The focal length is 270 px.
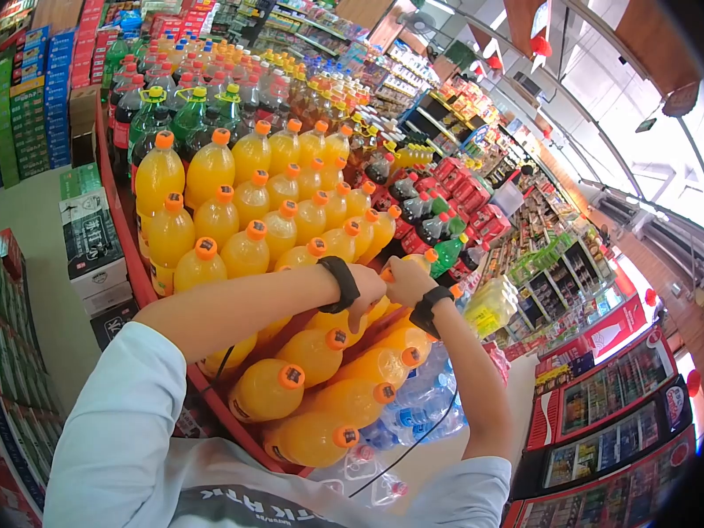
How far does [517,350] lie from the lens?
231.1 centimetres

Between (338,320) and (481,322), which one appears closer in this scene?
(338,320)

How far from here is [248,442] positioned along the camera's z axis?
1.256 feet

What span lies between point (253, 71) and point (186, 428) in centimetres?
108.9

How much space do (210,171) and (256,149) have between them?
12.5 cm

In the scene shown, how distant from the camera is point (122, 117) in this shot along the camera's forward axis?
0.37 meters

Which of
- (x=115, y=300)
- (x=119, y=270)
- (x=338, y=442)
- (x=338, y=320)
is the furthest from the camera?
(x=115, y=300)

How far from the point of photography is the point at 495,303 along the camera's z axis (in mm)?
728

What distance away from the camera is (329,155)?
659mm

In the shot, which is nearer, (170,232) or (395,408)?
(170,232)

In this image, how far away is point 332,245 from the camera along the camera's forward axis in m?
0.54

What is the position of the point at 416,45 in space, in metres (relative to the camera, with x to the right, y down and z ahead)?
(2.216, -6.850, 6.271)

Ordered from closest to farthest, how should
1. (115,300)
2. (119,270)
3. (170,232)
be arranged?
1. (170,232)
2. (119,270)
3. (115,300)

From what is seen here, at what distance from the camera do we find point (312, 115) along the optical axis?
3.107ft

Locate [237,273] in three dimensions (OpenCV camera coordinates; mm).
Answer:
(-182, 15, 403)

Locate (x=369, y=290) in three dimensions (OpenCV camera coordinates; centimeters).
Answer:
(2.4, 3.6, 35.9)

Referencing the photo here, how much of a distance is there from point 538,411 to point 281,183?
3.47m

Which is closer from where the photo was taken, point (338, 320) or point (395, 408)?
point (338, 320)

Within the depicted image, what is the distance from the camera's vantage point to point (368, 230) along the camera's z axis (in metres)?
0.61

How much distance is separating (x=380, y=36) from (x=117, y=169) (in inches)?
126.61

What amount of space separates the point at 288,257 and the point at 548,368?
3.90 meters

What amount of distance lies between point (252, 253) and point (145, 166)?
0.768ft

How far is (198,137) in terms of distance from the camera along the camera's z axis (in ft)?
1.45
